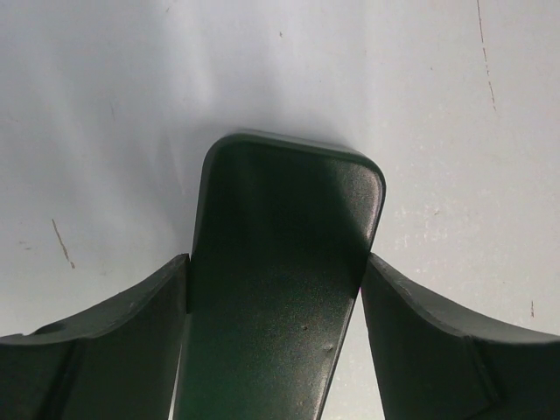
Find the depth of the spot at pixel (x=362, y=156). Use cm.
Close to 13.1 cm.
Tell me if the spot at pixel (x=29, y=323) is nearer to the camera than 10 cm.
Nope.
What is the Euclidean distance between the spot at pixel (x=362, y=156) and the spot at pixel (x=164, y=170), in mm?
~85 mm
